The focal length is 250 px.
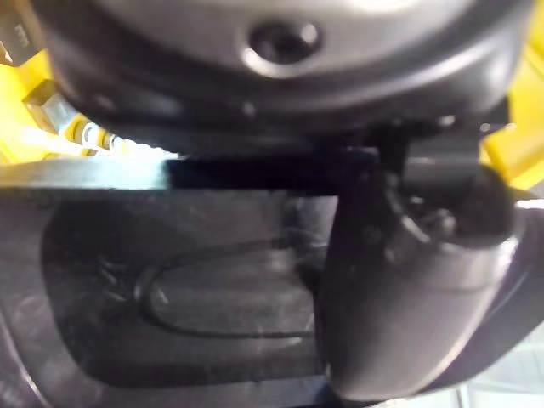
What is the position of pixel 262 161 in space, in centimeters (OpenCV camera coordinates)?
(-0.7, -1.9, 8.4)

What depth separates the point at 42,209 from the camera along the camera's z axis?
0.079 m

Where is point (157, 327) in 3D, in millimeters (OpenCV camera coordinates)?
(-59, 52, 120)

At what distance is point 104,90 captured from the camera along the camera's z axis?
4.6cm

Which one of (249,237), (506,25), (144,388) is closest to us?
(506,25)

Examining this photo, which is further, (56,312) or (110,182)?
(56,312)

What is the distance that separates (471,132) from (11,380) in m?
0.161

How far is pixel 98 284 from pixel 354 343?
0.346 feet

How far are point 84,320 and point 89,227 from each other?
55mm

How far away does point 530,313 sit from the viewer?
5.21 inches

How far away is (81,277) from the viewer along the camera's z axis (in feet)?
0.344

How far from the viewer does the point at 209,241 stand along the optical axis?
0.093m

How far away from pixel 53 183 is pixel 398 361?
0.092m

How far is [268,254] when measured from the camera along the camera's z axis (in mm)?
102

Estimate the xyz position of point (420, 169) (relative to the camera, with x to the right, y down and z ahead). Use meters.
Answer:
(0.023, -0.008, 0.043)

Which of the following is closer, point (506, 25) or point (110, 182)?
point (506, 25)

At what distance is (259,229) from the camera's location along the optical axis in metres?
0.096

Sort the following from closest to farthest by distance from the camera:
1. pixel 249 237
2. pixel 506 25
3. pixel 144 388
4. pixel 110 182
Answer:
pixel 506 25 → pixel 110 182 → pixel 249 237 → pixel 144 388

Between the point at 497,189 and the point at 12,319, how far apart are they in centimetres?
14.9

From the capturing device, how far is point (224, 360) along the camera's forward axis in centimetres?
12.4

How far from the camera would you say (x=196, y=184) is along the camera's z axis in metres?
0.077

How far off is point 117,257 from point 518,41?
4.99 inches

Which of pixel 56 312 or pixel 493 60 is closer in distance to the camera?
pixel 493 60
